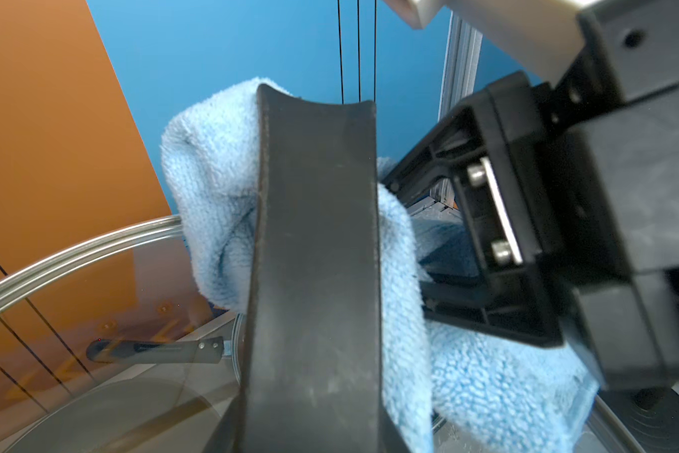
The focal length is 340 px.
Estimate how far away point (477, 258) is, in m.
0.097
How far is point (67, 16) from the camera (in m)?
0.343
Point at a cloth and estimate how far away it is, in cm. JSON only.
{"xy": [516, 394], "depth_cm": 10.9}
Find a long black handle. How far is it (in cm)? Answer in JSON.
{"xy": [105, 351], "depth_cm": 42.8}
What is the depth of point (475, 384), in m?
0.113
